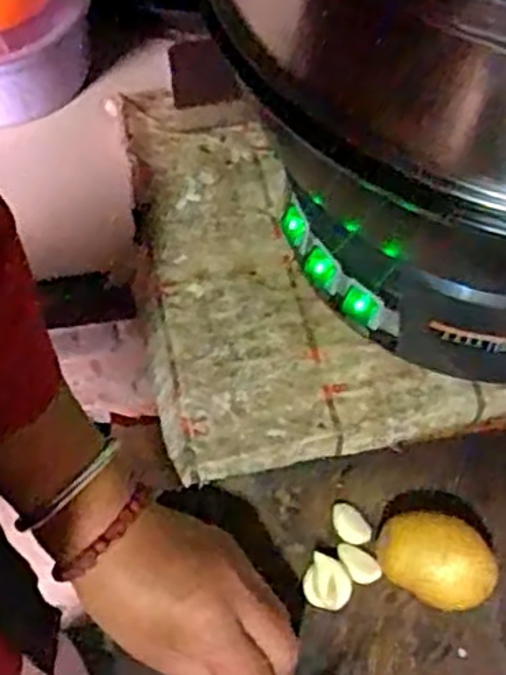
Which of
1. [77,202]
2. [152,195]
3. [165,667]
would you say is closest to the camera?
[165,667]

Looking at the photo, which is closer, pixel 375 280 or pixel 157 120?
pixel 375 280

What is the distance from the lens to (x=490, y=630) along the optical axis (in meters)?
0.471

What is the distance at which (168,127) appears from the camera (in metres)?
0.589

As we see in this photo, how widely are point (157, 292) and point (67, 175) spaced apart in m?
0.187

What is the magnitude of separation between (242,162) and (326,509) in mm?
245

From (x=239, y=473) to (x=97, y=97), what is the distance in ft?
1.032

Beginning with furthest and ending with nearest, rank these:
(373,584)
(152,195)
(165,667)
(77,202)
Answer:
(77,202)
(152,195)
(373,584)
(165,667)

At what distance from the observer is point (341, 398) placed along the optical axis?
19.47 inches

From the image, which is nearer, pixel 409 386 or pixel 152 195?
pixel 409 386

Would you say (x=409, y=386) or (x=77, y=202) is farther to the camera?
(x=77, y=202)

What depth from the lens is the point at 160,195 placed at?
0.566 meters

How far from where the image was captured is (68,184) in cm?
67.0

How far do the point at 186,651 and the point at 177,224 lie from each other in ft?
0.905

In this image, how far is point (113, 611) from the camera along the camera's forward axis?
41.3 cm

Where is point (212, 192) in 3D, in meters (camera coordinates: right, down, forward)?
(-0.029, -0.101, 0.566)

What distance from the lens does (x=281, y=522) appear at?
0.504 metres

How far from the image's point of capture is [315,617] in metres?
0.477

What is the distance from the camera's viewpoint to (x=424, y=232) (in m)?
0.377

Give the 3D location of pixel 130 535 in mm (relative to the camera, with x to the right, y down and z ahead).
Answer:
(-64, 102, 425)

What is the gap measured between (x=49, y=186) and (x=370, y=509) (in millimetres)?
375

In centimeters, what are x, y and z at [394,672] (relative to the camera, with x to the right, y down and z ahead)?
(7.8, 18.6, 46.4)

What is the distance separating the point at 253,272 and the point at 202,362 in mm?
72
